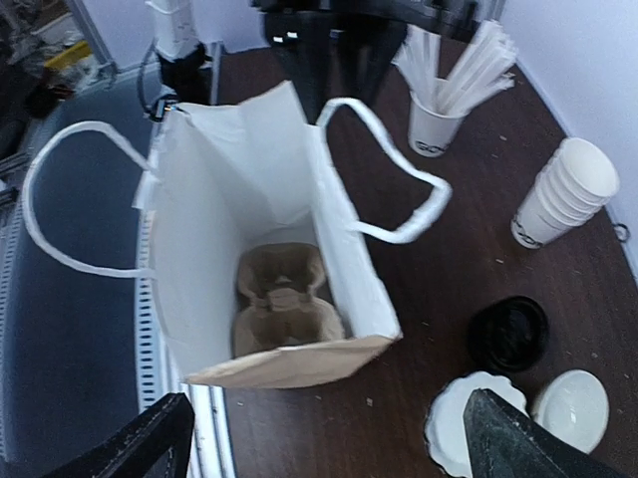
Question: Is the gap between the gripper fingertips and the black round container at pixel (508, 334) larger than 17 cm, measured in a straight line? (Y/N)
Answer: Y

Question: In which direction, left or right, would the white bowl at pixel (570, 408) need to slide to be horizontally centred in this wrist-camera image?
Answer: left

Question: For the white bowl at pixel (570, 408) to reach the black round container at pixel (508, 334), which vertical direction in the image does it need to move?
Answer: up

